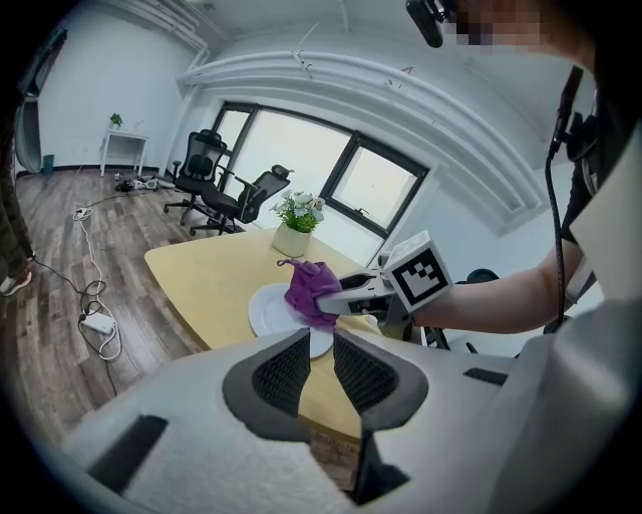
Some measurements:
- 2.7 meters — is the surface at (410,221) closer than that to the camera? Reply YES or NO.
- YES.
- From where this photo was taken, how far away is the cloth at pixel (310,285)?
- Measured from the camera, the cloth at pixel (310,285) is 0.24 meters away.
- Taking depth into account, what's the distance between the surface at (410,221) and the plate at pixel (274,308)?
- A string stretched from the surface at (410,221) to the plate at pixel (274,308) would measure 1.51 meters.
